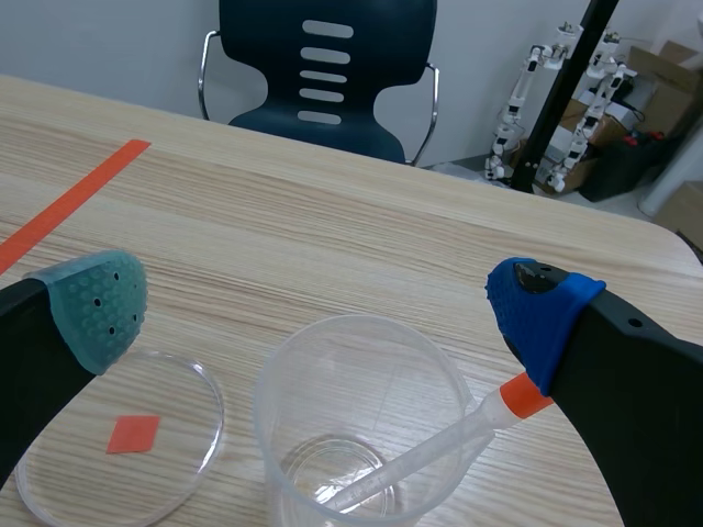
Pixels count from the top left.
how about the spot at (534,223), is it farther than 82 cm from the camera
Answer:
no
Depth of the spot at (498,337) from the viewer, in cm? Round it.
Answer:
~30 cm
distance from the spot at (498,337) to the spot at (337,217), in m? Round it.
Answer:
~0.16 m
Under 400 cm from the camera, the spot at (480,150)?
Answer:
yes
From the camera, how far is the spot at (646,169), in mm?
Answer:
~2016 mm
